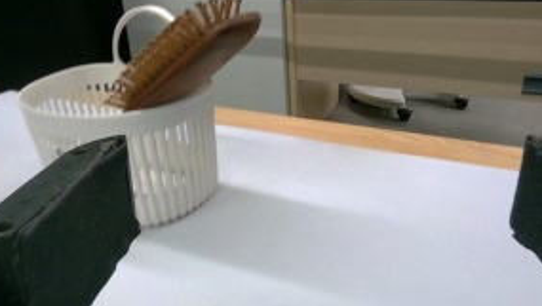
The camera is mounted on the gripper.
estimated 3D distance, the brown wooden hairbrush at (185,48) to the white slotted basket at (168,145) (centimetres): 8
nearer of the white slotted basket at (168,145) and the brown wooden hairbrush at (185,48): brown wooden hairbrush
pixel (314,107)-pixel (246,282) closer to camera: pixel (246,282)
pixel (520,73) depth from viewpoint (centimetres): 124
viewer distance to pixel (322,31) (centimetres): 146
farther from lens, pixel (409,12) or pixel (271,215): pixel (409,12)
